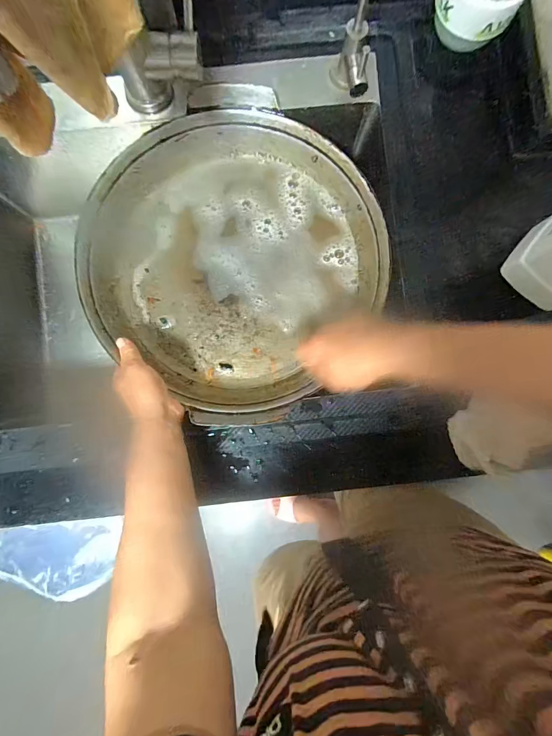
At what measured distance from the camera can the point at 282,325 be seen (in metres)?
0.460

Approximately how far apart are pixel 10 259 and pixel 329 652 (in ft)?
2.146

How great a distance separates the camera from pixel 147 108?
0.433m

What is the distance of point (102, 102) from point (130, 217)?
0.246 meters

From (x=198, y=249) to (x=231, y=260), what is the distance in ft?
0.148

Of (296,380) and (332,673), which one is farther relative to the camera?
(296,380)

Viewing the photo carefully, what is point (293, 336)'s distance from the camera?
459 mm

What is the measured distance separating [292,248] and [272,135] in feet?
0.452

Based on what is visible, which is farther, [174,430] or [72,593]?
[72,593]

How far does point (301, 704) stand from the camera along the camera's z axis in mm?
206

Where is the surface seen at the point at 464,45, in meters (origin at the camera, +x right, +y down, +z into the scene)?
(0.216, -0.369, 0.411)

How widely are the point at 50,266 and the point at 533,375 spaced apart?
686mm

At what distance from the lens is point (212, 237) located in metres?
0.466

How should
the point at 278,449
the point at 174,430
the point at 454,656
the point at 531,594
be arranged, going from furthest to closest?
the point at 278,449, the point at 174,430, the point at 531,594, the point at 454,656

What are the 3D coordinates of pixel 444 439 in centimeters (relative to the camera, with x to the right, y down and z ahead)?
(19.5, 8.2, 41.6)

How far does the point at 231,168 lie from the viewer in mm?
467

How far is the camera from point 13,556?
0.485 m

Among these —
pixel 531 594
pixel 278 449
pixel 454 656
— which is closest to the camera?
pixel 454 656

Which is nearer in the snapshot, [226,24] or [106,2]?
[106,2]

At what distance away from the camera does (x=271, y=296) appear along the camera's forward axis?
1.517 feet

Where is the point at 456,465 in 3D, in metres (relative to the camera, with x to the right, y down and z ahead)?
(0.209, 0.113, 0.417)

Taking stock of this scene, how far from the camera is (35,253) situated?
587mm

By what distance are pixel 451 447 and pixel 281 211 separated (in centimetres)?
35.7
